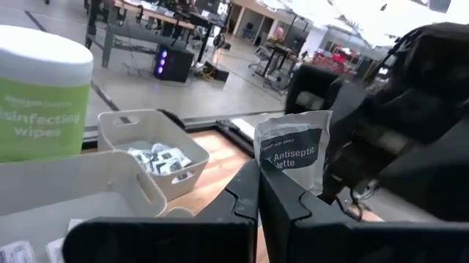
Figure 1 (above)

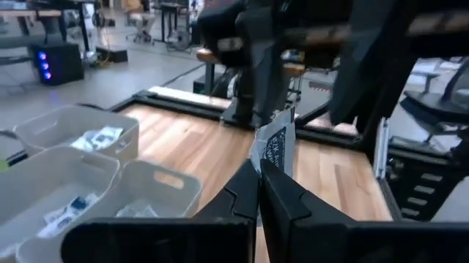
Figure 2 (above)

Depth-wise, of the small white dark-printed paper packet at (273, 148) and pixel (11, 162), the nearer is the small white dark-printed paper packet at (273, 148).
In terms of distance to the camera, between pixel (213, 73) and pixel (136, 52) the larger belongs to pixel (136, 52).
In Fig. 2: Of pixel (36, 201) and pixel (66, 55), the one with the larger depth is pixel (66, 55).
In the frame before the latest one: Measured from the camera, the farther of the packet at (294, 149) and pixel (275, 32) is pixel (275, 32).
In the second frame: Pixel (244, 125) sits 0.7 metres from the camera.
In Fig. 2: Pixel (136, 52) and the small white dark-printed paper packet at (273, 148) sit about 5.5 metres from each other.
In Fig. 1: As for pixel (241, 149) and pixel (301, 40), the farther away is pixel (301, 40).
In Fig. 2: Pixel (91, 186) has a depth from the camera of 0.4 metres.
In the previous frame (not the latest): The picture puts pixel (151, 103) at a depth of 2.7 metres.
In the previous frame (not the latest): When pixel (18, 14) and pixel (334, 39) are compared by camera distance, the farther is pixel (334, 39).
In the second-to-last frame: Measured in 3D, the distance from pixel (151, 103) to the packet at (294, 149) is 2.8 metres.
